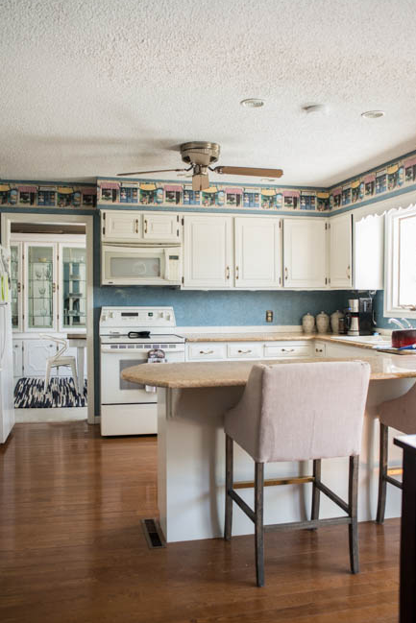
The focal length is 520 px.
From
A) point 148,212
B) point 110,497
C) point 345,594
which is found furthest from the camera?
point 148,212

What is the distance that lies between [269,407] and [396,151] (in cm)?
288

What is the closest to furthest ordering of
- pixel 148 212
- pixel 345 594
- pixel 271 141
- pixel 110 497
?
pixel 345 594 → pixel 110 497 → pixel 271 141 → pixel 148 212

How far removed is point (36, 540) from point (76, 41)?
7.97ft

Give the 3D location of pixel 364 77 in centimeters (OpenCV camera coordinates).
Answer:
(83, -124, 277)

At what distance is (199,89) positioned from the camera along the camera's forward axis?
293cm

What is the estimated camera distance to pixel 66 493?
326cm

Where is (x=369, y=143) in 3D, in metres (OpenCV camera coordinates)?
(1.21, -1.27, 3.93)

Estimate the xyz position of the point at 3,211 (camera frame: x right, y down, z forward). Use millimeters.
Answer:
(-2000, -977, 5045)

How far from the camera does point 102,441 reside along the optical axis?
456cm

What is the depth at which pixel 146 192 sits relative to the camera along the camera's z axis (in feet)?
16.6

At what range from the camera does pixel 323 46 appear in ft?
8.00

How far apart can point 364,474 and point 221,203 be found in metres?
3.17

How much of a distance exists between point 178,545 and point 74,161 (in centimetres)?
319

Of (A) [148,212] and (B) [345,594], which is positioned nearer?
(B) [345,594]

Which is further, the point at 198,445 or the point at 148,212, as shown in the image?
the point at 148,212

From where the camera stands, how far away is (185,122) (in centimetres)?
346

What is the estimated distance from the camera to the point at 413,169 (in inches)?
160

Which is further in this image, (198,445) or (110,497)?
(110,497)

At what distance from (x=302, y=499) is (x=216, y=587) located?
753mm

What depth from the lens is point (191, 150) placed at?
3943 millimetres

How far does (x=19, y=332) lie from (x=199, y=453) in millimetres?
5748

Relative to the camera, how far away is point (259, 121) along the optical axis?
3457 millimetres
